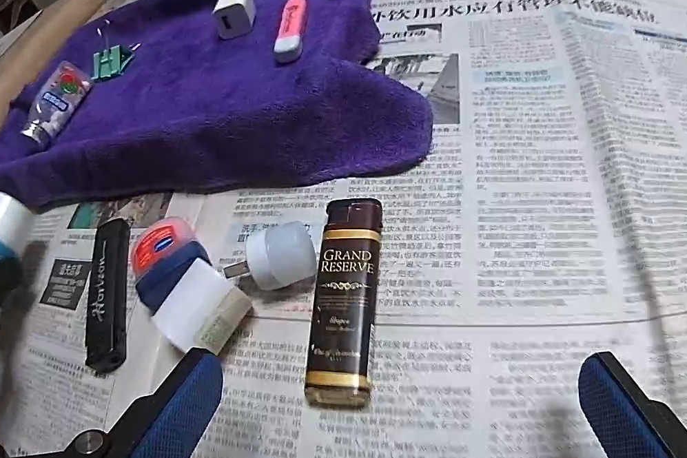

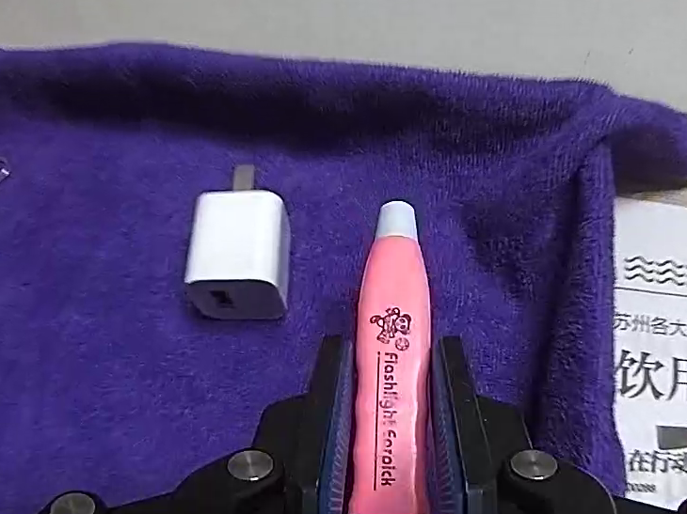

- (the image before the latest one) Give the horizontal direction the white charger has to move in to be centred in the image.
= right
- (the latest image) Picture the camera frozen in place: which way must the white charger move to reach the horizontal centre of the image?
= right
